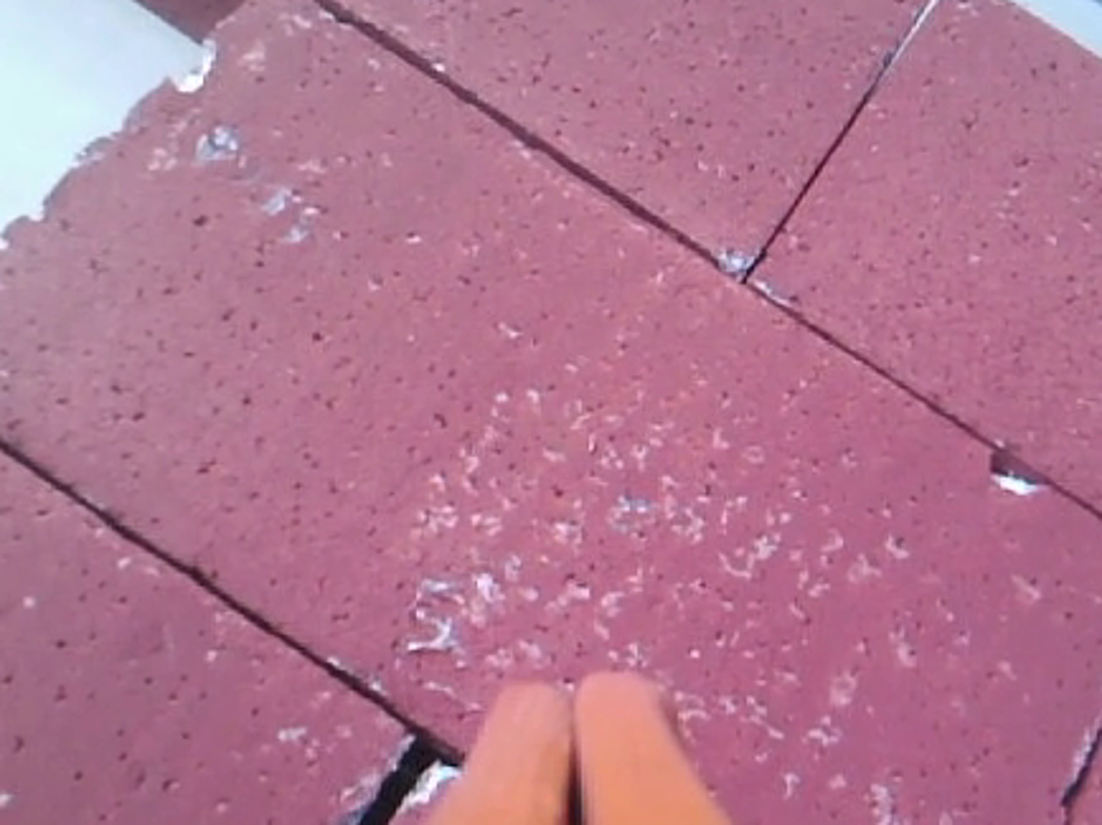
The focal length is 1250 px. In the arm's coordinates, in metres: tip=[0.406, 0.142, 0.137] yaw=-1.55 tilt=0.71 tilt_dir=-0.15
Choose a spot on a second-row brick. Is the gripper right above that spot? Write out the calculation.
Second-row brick: pixel (542, 420)
Going straight down, the gripper lands at: (479, 822)
Gap right in the picture ≈ 0.011 m
Gap up in the picture ≈ 0.078 m
Picture right, in the arm's axes = (cos(yaw), sin(yaw)) = (cos(-1.55), sin(-1.55)) = (0.021, -1.000)
Picture up, in the arm's axes = (-sin(yaw), cos(yaw)) = (1.000, 0.021)
Move = gap right * picture right + gap up * picture up = 0.011 * (0.021, -1.000) + 0.078 * (1.000, 0.021) = (0.078, -0.009) m
Target = tip + move = (0.406, 0.142) + (0.078, -0.009) = (0.484, 0.133) m
Length of the move = sqrt(0.078^2 + (-0.009)^2) = 0.079 m
Lined up (within 0.02 m)? 0.079 >= 0.02, so no
